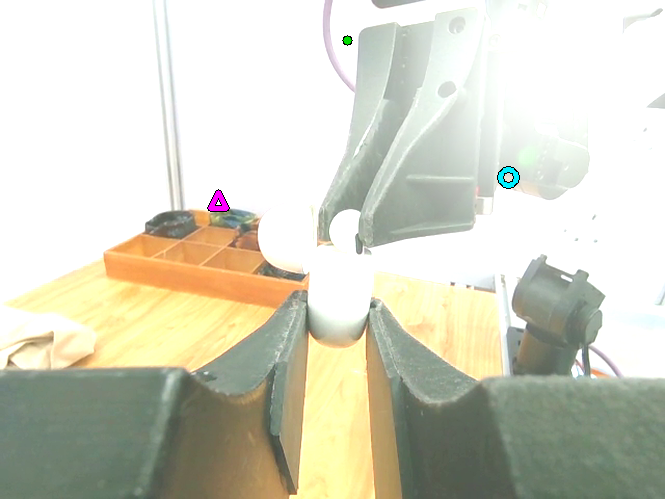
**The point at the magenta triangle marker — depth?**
93.5 cm

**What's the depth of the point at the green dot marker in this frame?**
73.7 cm

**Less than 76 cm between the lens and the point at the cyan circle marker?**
yes

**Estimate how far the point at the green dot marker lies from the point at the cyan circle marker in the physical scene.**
55.7 cm

